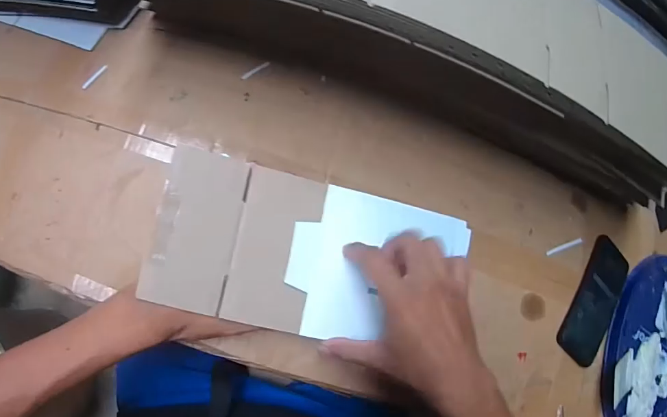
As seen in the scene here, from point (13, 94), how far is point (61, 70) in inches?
2.78

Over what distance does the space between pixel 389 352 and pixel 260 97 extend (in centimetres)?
29.3

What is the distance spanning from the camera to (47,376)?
26.6 cm

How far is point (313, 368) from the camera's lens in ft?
1.263

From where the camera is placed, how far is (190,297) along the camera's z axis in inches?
13.13

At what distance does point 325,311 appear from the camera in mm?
375

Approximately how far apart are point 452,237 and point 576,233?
213mm

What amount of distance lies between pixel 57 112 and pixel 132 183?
0.136m

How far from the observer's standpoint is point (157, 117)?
0.411 m

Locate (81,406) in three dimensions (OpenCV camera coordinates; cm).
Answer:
(-68.3, 56.4, 93.1)

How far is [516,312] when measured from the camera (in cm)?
45.1

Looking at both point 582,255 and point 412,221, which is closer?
point 412,221

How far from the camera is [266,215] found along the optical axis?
0.374 meters

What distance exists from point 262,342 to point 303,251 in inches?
3.65

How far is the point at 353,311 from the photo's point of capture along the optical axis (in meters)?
0.382

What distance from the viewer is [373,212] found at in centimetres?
40.8

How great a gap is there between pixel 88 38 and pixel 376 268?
0.424 m

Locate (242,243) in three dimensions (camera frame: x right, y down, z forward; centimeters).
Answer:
(-7.9, 3.1, 36.3)

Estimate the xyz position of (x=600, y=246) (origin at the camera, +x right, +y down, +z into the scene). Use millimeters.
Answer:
(370, 48, 491)
